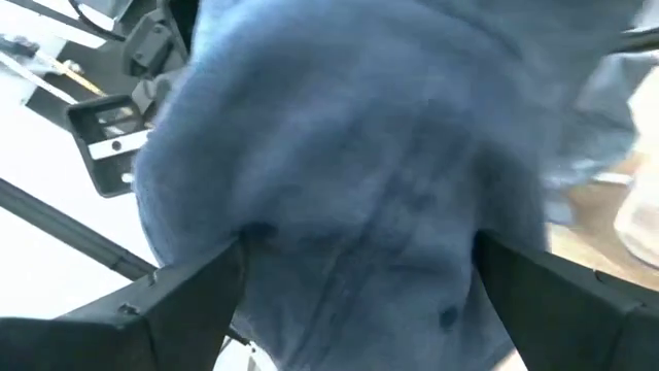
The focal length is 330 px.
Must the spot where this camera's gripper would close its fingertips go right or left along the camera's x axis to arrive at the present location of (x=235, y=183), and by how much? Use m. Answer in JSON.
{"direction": "left", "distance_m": 0.040}

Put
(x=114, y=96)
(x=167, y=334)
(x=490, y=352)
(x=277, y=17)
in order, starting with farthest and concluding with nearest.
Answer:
(x=114, y=96), (x=490, y=352), (x=277, y=17), (x=167, y=334)

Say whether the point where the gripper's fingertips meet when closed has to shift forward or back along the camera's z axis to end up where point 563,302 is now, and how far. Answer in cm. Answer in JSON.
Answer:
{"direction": "back", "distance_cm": 3.8}

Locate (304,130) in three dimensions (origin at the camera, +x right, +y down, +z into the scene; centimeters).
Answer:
(-0.9, -1.6, 9.4)

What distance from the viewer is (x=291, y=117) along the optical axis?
3.74 inches

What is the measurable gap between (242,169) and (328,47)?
0.043 metres

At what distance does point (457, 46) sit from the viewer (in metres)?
0.095

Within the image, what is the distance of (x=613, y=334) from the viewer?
60 mm

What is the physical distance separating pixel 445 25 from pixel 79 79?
272.4cm

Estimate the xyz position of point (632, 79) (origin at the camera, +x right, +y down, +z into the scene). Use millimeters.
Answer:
(242, -86, 269)

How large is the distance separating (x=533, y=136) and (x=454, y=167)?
0.026 metres

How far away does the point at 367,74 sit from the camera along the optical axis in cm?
9.4

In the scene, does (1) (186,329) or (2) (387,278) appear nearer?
(1) (186,329)

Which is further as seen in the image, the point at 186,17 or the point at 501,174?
the point at 186,17

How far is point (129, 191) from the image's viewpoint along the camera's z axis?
21.6 centimetres

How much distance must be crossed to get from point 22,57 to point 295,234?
2.674 metres

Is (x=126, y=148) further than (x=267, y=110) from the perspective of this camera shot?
Yes

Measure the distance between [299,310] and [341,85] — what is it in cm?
7.0

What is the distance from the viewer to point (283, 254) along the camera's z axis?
0.338 ft

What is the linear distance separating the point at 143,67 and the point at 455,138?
266mm

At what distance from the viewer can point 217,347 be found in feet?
0.279

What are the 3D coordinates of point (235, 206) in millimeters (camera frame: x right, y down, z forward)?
(-30, 6, 100)

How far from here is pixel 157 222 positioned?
0.325 feet

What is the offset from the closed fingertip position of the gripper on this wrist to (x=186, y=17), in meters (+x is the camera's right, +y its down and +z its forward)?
(-0.108, -0.128, 0.106)

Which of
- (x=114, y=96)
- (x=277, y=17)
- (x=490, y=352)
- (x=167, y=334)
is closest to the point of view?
(x=167, y=334)

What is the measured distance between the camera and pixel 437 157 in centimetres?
9.8

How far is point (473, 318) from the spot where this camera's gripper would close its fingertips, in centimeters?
4.3
